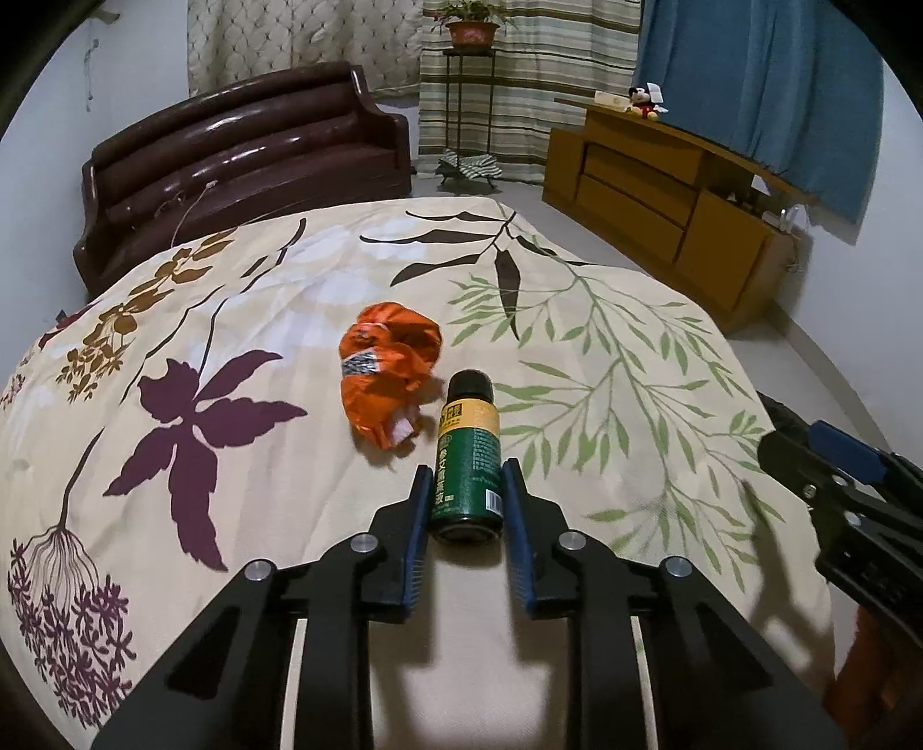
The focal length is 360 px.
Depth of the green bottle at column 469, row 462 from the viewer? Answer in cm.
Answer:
approximately 11.3 centimetres
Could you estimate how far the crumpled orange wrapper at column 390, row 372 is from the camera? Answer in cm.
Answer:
approximately 12.8 centimetres
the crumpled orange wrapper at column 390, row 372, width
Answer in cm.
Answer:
approximately 3.4 centimetres
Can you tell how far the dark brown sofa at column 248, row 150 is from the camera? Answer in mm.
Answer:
approximately 1391 millimetres
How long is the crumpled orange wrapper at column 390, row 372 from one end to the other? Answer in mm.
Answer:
approximately 55 millimetres
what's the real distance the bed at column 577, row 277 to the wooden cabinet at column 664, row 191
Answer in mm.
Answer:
approximately 1359 millimetres
